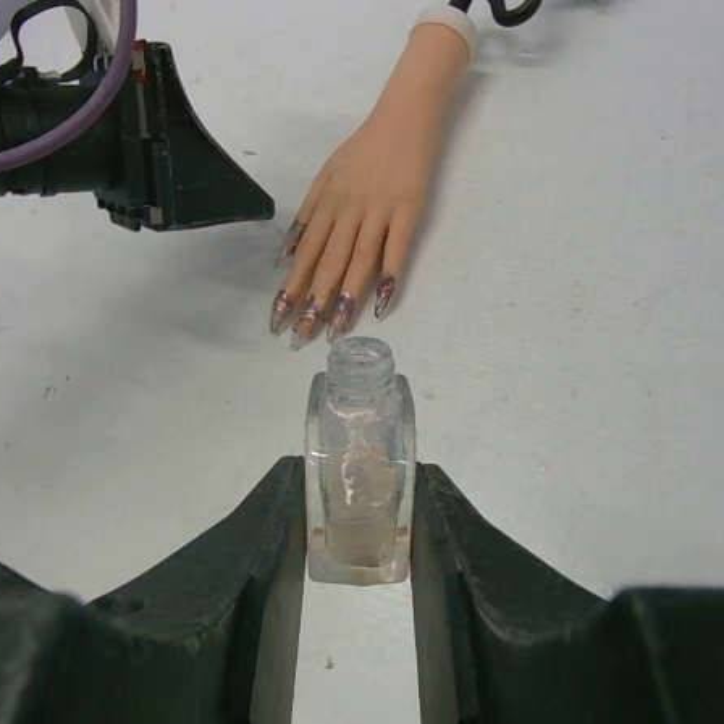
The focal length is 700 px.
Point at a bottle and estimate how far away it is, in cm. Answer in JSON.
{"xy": [359, 419], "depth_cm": 12.4}
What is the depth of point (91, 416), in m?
0.465
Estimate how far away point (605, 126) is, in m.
0.479
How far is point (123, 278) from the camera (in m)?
0.520
